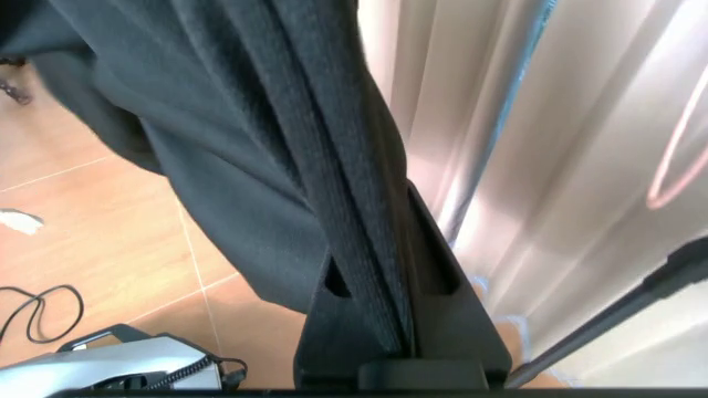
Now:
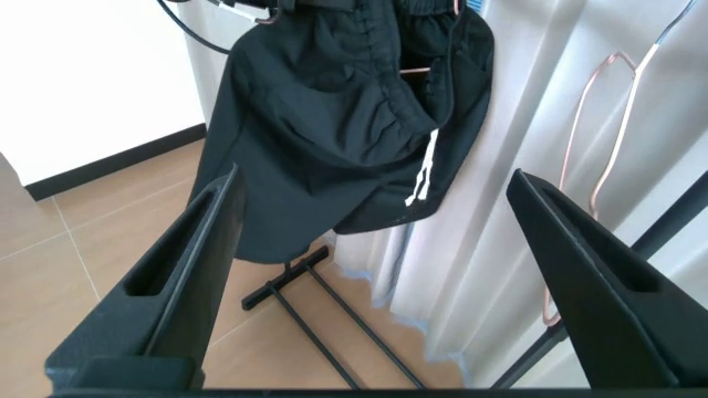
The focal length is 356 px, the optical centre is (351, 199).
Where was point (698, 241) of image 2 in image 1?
out of view
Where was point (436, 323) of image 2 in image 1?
[499, 281]
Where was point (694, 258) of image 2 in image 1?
out of view
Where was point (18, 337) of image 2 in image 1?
[111, 226]
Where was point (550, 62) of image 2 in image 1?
out of view
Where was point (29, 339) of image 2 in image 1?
[118, 230]
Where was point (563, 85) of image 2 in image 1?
out of view
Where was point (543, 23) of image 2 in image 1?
out of view
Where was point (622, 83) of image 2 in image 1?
out of view
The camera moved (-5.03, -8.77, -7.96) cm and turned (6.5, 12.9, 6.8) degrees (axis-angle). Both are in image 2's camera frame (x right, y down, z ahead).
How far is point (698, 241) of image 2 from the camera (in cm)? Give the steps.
Same point in image 1: out of view, so can't triangulate
Estimated depth ≈ 52.2 cm
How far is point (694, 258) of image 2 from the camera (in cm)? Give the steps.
Same point in image 1: out of view, so can't triangulate
Estimated depth ≈ 53.8 cm
